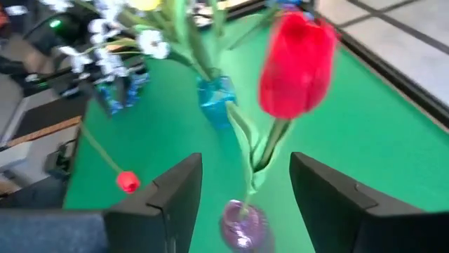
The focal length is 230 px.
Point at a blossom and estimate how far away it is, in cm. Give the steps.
Pixel: (155, 48)
Edge pixels: (144, 31), (162, 58)
Span in the image = √((162 − 144)² + (58 − 31)²) = 32 px
Actual span ≈ 3.7 cm
Depth = focal length × actual span ÷ span in the image = 230 × 3.7 ÷ 32 = 26.6 cm
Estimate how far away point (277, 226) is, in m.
0.355
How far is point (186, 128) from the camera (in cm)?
52.6
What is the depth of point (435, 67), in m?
1.486
